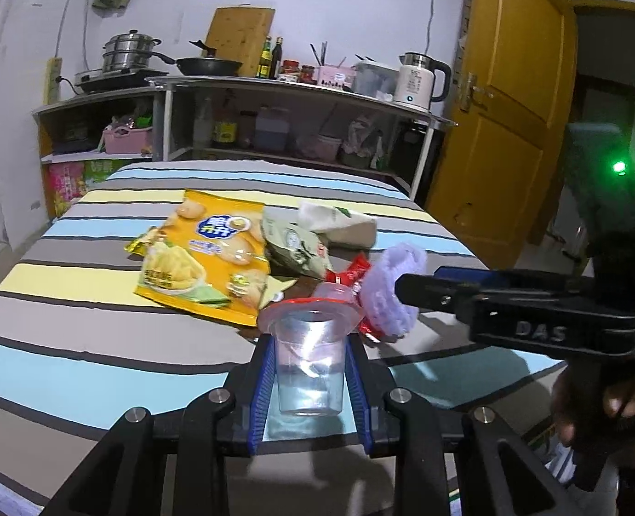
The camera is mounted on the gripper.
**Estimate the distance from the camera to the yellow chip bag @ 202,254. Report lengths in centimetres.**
About 20.0 centimetres

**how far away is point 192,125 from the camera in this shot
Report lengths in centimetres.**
About 112.2 centimetres

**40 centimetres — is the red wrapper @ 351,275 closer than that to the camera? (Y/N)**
Y

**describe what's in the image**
A black gripper holds a clear plastic cup in front of snack packets and a purple puffy item, with a second gripper at the right and kitchen shelves behind.

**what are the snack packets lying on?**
They're on a surface covered with striped cloth in grey, blue and yellow.

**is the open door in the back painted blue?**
No, the door is a yellowish-brown colour.

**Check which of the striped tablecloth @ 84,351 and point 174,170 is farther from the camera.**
Point 174,170

